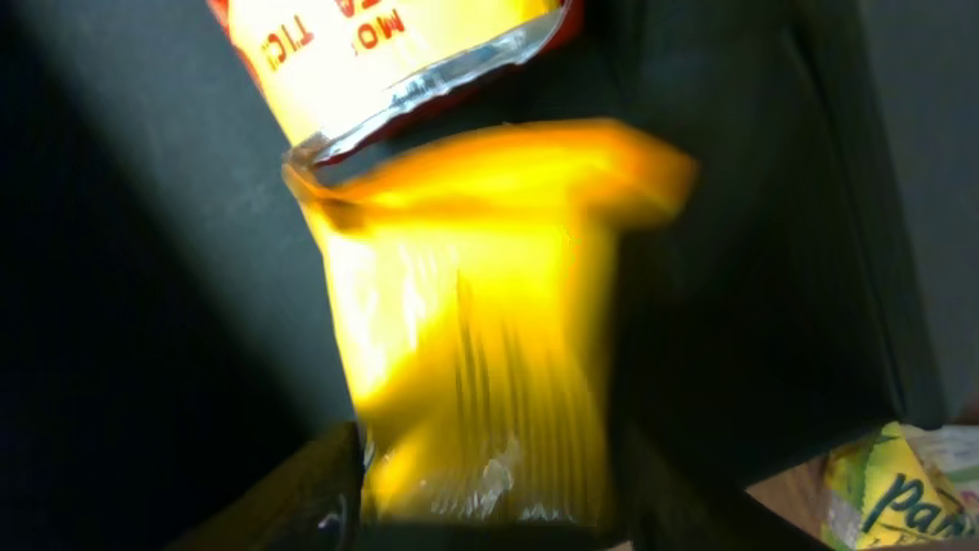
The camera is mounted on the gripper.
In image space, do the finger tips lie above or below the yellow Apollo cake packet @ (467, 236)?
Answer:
below
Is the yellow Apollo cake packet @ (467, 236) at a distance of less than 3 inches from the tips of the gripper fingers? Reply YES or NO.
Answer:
YES
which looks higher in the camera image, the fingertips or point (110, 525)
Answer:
the fingertips
